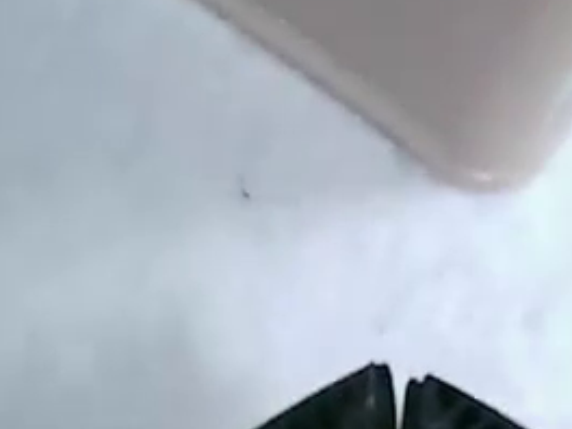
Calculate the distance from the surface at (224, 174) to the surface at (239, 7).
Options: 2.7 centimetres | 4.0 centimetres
4.0 centimetres
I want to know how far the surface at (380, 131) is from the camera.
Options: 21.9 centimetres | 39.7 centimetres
21.9 centimetres
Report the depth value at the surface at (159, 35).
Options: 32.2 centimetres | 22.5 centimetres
22.5 centimetres
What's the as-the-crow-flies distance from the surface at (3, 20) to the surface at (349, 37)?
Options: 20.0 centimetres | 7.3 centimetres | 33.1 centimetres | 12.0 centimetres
7.3 centimetres
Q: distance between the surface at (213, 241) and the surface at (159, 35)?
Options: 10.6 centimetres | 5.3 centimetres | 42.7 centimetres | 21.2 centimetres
5.3 centimetres
